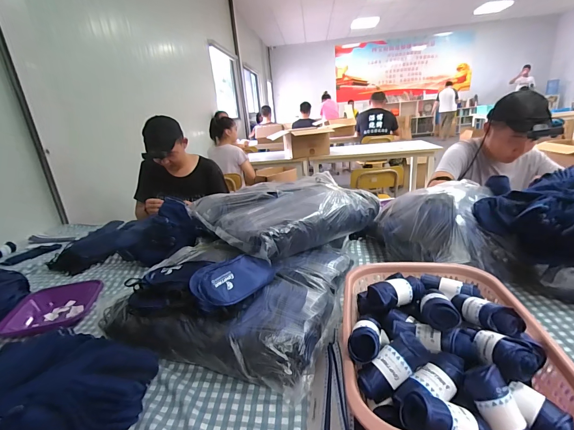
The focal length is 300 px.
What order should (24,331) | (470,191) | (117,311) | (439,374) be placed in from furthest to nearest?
(470,191) → (24,331) → (117,311) → (439,374)

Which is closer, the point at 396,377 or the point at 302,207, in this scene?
the point at 396,377

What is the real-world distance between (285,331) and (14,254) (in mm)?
1180

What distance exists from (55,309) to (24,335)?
9.1 cm

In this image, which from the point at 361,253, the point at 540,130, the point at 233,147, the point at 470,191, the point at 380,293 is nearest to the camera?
the point at 380,293

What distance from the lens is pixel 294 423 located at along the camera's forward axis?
43.4 cm

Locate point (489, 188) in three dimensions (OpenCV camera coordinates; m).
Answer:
(0.527, -0.070, 0.786)

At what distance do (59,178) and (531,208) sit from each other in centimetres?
174.2

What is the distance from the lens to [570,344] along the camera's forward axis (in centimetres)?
53.3

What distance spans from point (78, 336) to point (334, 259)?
53.9 centimetres

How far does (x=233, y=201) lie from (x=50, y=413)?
602mm

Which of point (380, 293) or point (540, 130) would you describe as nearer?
point (380, 293)

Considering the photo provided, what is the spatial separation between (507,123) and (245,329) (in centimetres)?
128.3

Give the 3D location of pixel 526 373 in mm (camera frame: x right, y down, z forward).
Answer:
(281, 186, 355)

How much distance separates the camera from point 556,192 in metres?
0.616

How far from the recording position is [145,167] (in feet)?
5.256

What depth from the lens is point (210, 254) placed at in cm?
77.1

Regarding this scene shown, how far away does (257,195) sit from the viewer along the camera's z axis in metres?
0.892

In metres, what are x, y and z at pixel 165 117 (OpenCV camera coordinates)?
(-0.580, -0.465, 1.437)

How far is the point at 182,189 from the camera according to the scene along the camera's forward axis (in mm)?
1566

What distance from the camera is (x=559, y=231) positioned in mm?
591

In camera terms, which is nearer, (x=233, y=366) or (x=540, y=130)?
(x=233, y=366)

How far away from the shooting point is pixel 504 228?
67.1cm
